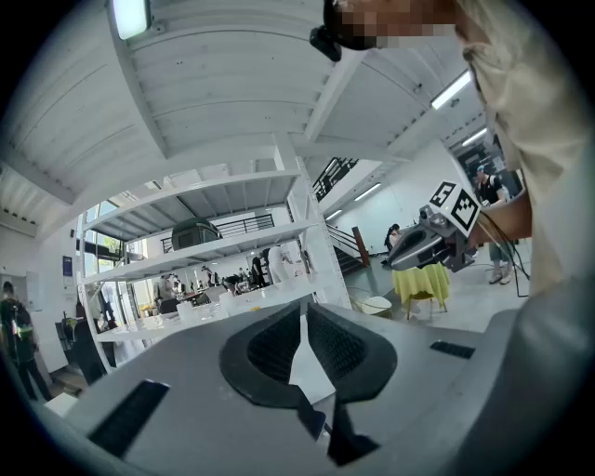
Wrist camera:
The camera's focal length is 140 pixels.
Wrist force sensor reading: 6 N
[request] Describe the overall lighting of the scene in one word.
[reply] Bright
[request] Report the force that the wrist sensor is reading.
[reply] 6 N
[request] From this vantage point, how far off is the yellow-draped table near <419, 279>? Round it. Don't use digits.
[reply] One hundred fourteen centimetres.
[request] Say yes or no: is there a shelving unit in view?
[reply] Yes, there is a white shelving unit in view.
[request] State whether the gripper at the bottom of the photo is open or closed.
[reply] Slightly open
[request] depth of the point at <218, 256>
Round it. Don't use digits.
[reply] One hundred fourteen centimetres.
